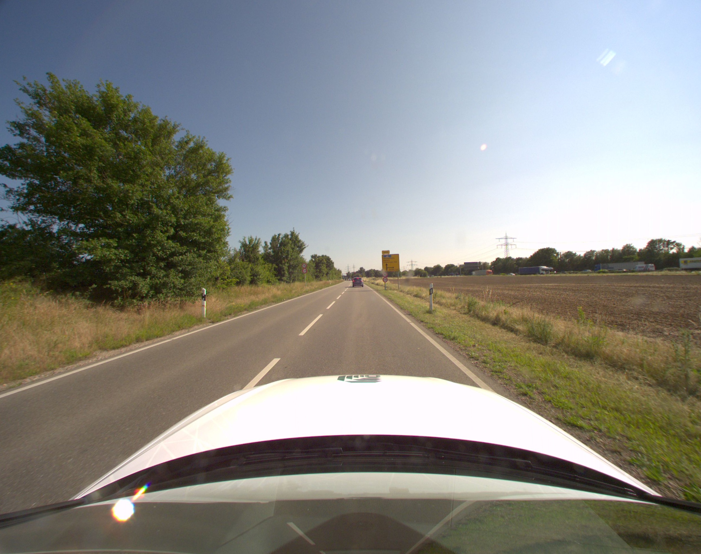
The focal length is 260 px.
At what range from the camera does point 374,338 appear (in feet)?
21.0

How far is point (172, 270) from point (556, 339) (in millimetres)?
13830

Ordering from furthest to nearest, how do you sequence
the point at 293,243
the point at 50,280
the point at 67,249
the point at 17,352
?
the point at 293,243, the point at 67,249, the point at 50,280, the point at 17,352

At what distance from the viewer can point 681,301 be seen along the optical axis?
41.5 feet

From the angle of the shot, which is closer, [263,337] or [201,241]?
[263,337]

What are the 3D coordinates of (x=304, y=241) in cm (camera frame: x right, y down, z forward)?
(-713, -470, 3665)

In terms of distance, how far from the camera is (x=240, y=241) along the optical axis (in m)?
24.6

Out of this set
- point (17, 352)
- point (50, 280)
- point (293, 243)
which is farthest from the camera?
point (293, 243)

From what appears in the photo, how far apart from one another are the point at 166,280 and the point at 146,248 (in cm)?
137

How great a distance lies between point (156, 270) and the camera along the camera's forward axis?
10545mm

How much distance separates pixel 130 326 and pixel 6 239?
713cm

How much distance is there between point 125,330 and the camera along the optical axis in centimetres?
701

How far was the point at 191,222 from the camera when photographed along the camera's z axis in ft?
37.2

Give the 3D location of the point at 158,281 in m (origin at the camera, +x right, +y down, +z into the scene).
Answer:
(-7.77, 0.25, 10.34)

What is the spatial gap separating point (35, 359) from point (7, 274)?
558cm

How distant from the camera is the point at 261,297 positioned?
699 inches

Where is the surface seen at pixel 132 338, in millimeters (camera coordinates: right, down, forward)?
(-5854, 1641, 6887)

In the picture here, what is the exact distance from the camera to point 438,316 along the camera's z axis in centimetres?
946

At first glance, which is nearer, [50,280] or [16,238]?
[50,280]

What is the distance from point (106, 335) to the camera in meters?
6.69

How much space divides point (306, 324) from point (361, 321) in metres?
1.85

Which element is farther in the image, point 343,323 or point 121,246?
point 121,246

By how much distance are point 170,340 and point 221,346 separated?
1.92 meters
